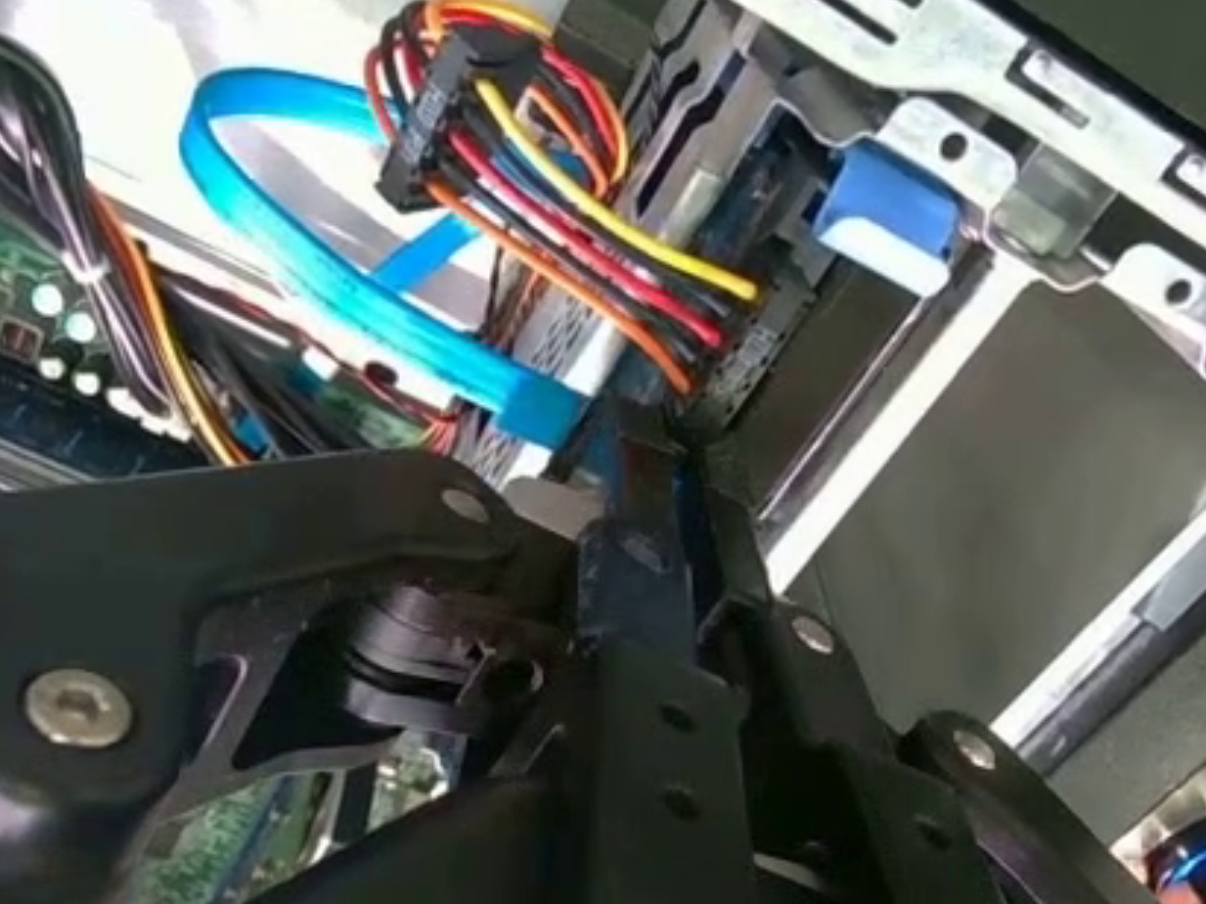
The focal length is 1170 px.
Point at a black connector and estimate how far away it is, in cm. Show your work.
Location: (476, 54)
Edges: (394, 204), (508, 33)
Size in the image = √((508 − 394)² + (204 − 33)²) = 206 px
True size ≈ 2.5 cm
Depth = focal length × true size ÷ size in the image = 1170 × 2.5 ÷ 206 = 14.2 cm
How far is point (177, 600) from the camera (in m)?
0.08
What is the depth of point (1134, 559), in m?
0.16
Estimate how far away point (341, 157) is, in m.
0.29
